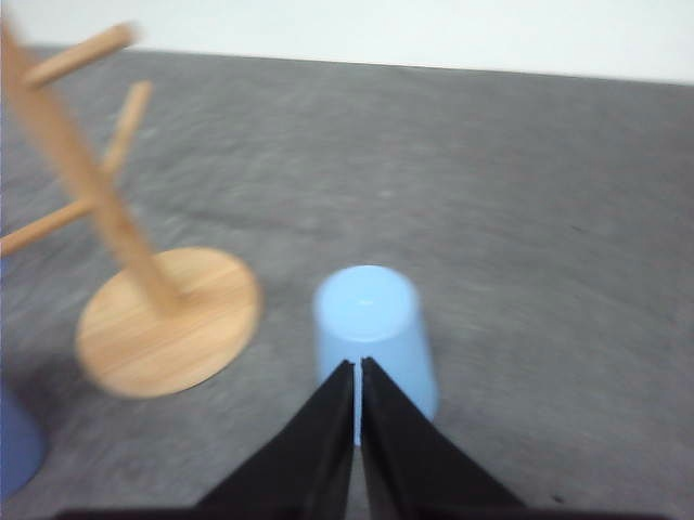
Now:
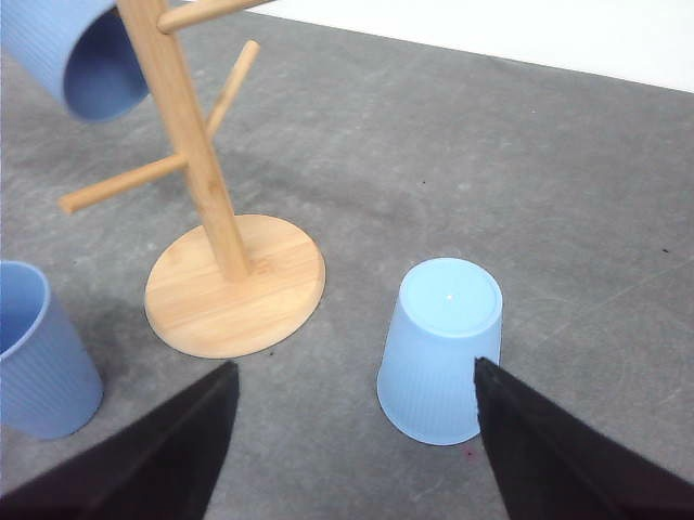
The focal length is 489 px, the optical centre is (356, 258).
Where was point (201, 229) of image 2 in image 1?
[127, 271]
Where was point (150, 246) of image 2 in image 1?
[78, 295]
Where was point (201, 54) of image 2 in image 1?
[113, 96]
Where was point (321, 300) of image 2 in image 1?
[259, 323]
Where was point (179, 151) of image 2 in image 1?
[83, 197]
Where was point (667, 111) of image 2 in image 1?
[565, 98]
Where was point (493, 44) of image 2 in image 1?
[400, 55]
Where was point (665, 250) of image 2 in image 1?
[576, 228]
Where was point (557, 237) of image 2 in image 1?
[477, 230]
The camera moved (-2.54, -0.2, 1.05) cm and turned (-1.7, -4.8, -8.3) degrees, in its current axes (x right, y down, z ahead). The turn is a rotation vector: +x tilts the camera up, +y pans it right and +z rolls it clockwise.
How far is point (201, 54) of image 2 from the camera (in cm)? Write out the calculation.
Match in image 1: (113, 96)
Lens distortion: small
Corrected for the turn = (113, 96) rotated by (1.7, 4.8, 8.3) degrees = (186, 56)
Parallax in x = 186 - 201 = -15 px
Pixels from centre = 186 - 356 = -170 px
Depth = (focal length · move right - pixels from centre · move ahead) / parallax = (489 · (-2.54) - (-170) · 1.05) / (-15) = (-1242.06 - (-178.5)) / (-15) = -1063.56 / (-15) = 70.9 cm
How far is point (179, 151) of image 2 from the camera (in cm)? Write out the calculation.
Match in image 1: (83, 197)
Lens distortion: small
Corrected for the turn = (83, 197) rotated by (1.7, 4.8, 8.3) degrees = (145, 150)
Parallax in x = 145 - 179 = -34 px
Pixels from centre = 145 - 356 = -211 px
Depth = (focal length · move right - pixels from centre · move ahead) / parallax = (489 · (-2.54) - (-211) · 1.05) / (-34) = (-1242.06 - (-221.55)) / (-34) = -1020.51 / (-34) = 30.0 cm
